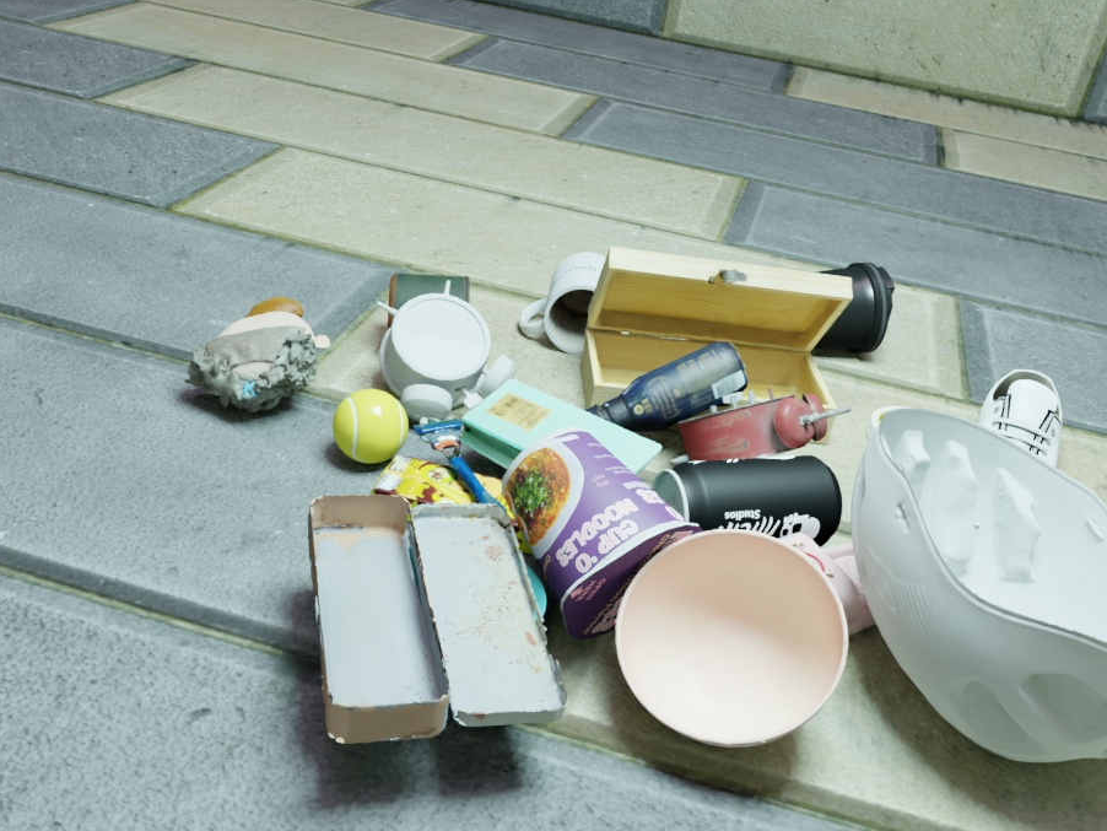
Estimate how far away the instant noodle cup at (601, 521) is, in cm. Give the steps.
Edges: (507, 470), (631, 582)
True size ~ 12.3 cm
Apparent size = sqrt((631 - 507)**2 + (582 - 470)**2) = 167 px
Focal length ~ 1130 px
Depth = focal length * true size / apparent size = 1130 * 12.3 / 167 = 83.2 cm
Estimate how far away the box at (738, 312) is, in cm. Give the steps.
Edges: (581, 367), (834, 398)
True size ~ 26.2 cm
Apparent size = sqrt((834 - 581)**2 + (398 - 367)**2) = 255 px
Depth = focal length * true size / apparent size = 1130 * 26.2 / 255 = 116.1 cm
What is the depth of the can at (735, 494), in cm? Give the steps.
Edges: (653, 480), (842, 504)
True size ~ 16.0 cm
Apparent size = sqrt((842 - 653)**2 + (504 - 480)**2) = 191 px
Depth = focal length * true size / apparent size = 1130 * 16.0 / 191 = 94.7 cm
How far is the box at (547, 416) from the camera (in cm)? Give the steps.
Edges: (478, 403), (637, 473)
True size ~ 14.8 cm
Apparent size = sqrt((637 - 478)**2 + (473 - 403)**2) = 174 px
Depth = focal length * true size / apparent size = 1130 * 14.8 / 174 = 96.1 cm
